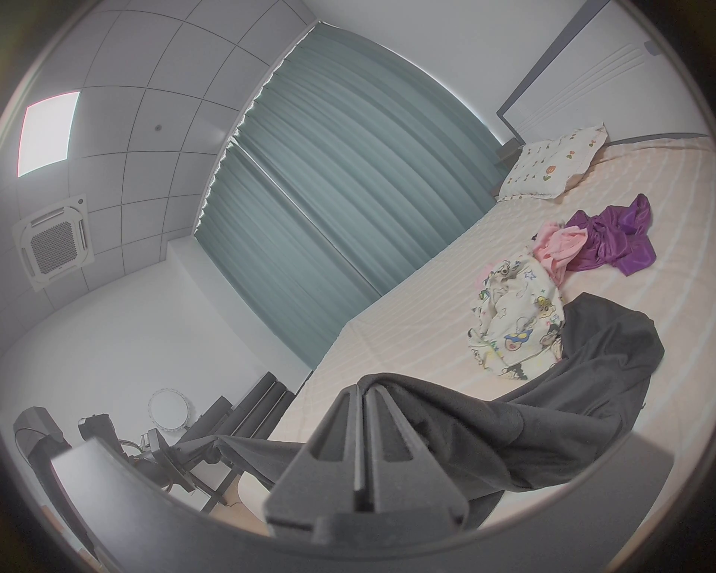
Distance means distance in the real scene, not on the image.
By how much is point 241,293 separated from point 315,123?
2330 millimetres

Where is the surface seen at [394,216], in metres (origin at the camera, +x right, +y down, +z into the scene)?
(0.322, -0.601, 1.603)

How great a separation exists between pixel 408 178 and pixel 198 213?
2.887 metres

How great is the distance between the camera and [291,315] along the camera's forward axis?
7.864ft

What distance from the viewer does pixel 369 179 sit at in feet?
5.047

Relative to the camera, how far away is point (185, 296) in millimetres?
2102

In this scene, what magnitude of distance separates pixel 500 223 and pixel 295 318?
2303 mm

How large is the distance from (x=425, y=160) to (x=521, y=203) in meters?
0.927

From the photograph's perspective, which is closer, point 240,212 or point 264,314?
point 240,212

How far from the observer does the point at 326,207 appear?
1.740 meters

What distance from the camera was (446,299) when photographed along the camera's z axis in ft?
2.284

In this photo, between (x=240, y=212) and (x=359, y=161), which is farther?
(x=240, y=212)

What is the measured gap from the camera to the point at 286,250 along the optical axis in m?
2.051

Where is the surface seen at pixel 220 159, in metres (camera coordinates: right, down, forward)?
(-1.729, -1.591, 1.836)

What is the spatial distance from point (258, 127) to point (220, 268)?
1968mm

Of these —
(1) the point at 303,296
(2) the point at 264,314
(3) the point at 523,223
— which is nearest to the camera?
(3) the point at 523,223

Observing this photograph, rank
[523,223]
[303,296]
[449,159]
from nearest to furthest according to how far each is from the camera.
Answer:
[523,223], [449,159], [303,296]

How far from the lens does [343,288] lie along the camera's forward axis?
2024 millimetres

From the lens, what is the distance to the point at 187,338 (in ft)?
6.246

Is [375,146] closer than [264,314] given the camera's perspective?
Yes

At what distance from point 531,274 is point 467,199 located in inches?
56.04

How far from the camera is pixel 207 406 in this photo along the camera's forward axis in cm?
168.8

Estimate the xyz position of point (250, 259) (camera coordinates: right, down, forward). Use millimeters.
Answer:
(-1371, -344, 2260)
